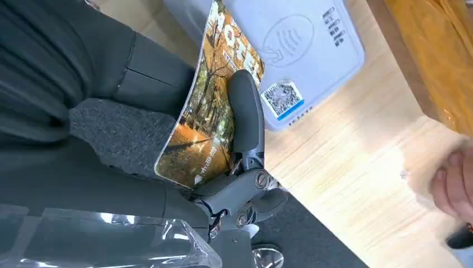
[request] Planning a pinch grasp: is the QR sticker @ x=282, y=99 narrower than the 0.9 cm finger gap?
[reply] nope
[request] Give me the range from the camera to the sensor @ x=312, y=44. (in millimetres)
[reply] Approximately 149 mm.
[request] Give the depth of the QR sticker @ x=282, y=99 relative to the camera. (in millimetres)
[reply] The depth is 161 mm.
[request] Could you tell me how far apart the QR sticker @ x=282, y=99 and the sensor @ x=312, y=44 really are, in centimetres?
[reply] Just about 3.8 cm.
